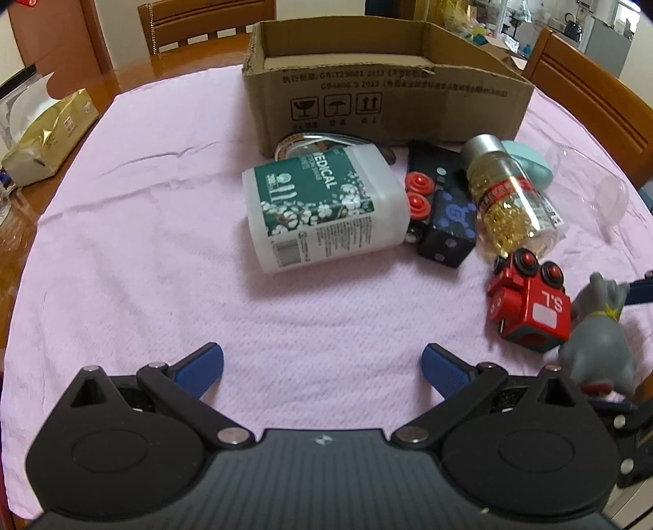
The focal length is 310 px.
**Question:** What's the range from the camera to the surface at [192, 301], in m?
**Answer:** Estimated at 0.163 m.

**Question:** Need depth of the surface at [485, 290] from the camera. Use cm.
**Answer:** The camera is 16.7 cm from the surface at [485, 290].

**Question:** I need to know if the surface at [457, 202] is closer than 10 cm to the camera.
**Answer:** Nope.

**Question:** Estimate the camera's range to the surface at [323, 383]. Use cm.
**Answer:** Close to 14.1 cm.

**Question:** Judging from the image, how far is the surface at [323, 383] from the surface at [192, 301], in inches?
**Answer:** Estimated: 3.4 in.

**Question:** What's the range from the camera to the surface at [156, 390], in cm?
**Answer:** It's roughly 7.5 cm from the lens.

